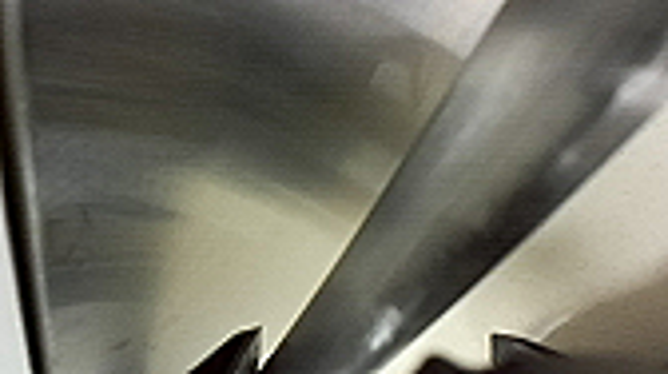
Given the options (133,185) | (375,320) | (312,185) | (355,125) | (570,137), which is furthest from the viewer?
(312,185)

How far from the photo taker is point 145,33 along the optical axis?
0.108m

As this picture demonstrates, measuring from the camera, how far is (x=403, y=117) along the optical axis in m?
0.175

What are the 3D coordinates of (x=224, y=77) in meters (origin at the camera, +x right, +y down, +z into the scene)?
(-0.040, -0.040, 0.131)

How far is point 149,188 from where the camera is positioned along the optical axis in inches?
6.07

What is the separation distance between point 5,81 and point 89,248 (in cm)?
8.9

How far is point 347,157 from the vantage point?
186mm

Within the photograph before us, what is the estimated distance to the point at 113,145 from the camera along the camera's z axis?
0.426 feet

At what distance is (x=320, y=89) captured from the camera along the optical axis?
5.94 inches

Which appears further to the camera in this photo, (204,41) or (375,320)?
(204,41)

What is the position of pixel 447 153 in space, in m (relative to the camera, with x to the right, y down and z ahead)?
(0.027, -0.008, 0.086)

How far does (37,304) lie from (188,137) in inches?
4.58

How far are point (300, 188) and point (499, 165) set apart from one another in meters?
0.131

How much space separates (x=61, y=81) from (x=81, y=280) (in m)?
0.113

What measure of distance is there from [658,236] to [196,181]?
79.7cm

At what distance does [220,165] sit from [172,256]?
0.070 m

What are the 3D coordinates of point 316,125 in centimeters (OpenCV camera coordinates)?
(-0.8, -2.9, 16.6)

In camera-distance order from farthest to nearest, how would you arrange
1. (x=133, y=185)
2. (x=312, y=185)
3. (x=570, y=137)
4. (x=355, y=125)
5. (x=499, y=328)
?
(x=499, y=328) > (x=312, y=185) > (x=355, y=125) > (x=133, y=185) > (x=570, y=137)

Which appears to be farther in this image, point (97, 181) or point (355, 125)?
point (355, 125)

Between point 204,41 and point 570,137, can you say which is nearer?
point 570,137

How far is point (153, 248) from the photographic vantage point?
185 mm

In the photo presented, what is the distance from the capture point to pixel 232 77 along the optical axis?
132 millimetres

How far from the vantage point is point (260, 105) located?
14.7cm
